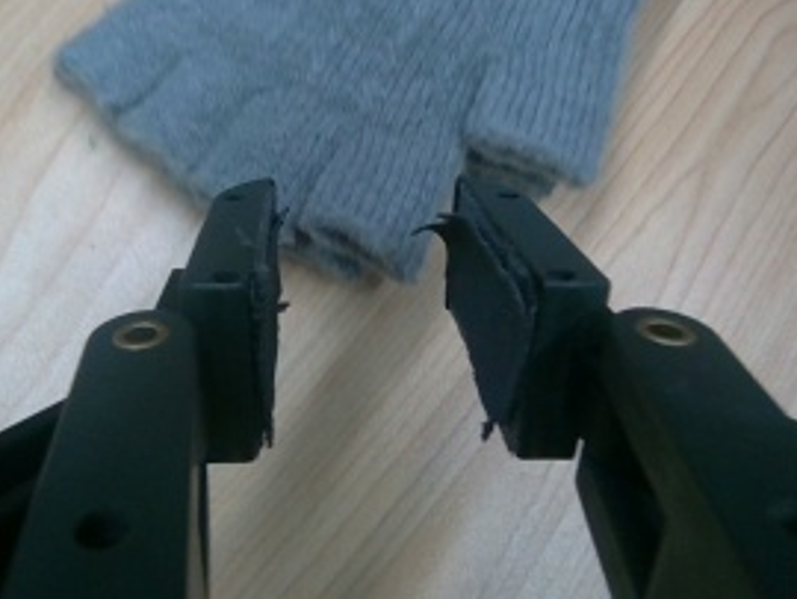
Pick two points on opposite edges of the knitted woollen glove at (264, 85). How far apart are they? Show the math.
Actual span ≈ 12.8 cm
Opposite edges: (72, 85), (615, 85)
Span in the image = 615 − 72 = 543 px
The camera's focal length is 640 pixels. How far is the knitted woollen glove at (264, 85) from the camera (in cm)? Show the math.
Depth = focal length × actual span / span in the image = 640 × 12.8 / 543 = 15.1 cm
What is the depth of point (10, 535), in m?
0.06
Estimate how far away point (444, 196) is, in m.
0.13
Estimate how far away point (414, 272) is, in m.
0.14
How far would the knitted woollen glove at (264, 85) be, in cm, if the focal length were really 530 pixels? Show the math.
Depth = focal length × actual span / span in the image = 530 × 12.8 / 543 = 12.5 cm
